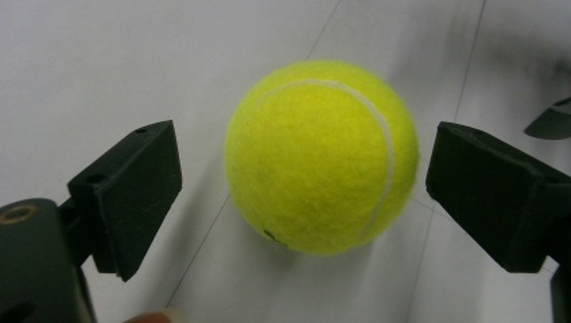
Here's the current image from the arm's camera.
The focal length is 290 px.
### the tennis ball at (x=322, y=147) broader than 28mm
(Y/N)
Y.

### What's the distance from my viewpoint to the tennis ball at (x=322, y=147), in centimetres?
7.4

